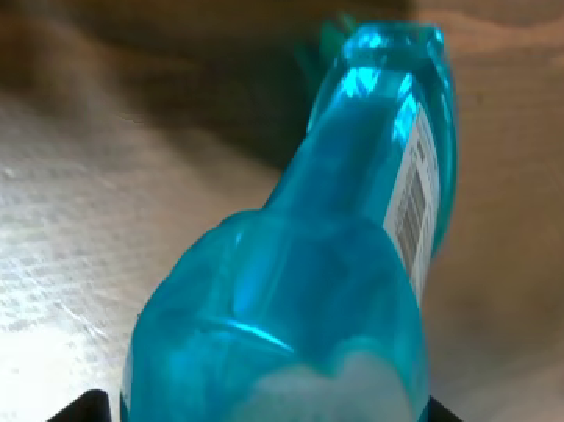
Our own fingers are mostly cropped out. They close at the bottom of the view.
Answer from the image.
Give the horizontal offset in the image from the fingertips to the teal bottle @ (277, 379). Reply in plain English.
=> Probably 0.2 inches right.
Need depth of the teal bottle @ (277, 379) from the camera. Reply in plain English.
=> I'd say 2.8 inches.
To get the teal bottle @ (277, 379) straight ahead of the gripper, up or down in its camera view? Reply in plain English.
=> It's up.
